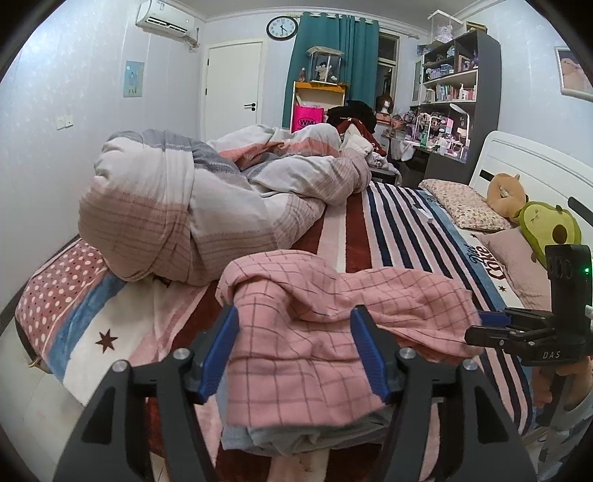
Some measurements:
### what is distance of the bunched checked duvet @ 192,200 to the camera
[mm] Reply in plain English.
The range from the camera to the bunched checked duvet @ 192,200 is 380 millimeters.

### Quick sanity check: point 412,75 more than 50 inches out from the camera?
yes

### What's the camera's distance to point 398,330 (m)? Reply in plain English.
The distance between the lens and point 398,330 is 0.179 meters.

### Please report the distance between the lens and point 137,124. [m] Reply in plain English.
Along the camera's viewing axis, point 137,124 is 1.663 meters out.

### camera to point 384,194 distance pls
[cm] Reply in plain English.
The range from the camera to point 384,194 is 115.9 centimeters.

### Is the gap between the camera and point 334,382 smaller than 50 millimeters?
no

